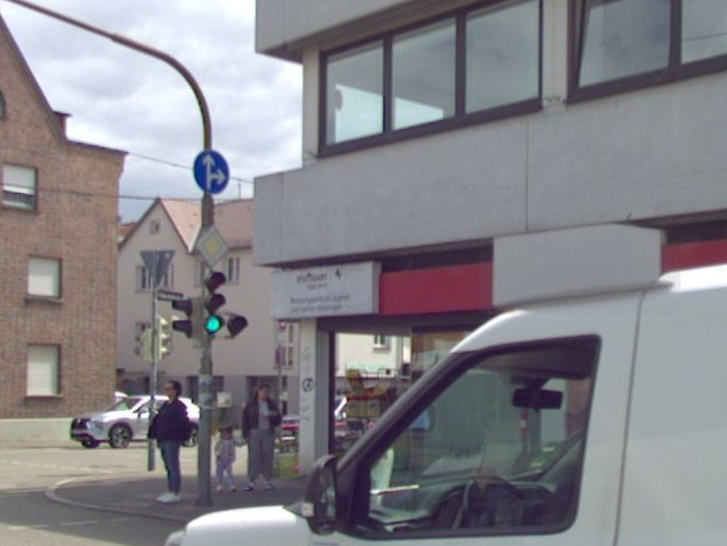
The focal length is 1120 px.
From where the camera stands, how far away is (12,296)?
37586mm

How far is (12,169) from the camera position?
3804cm

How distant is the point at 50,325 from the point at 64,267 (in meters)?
2.03

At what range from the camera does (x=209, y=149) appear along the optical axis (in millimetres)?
15199

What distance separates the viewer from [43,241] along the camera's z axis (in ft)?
127

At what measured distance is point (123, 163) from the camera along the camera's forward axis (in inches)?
1624

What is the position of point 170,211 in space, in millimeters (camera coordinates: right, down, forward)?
(-9196, -2707, 52449)

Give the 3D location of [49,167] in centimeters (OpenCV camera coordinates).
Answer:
(-1098, -348, 3899)

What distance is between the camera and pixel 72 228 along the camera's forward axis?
1554 inches

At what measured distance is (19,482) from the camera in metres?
20.6

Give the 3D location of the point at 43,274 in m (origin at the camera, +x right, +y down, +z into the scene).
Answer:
(-11.16, 0.10, 38.58)

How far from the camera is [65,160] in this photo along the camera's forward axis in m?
39.5

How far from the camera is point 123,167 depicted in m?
41.3

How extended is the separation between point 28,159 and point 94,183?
2.65 m
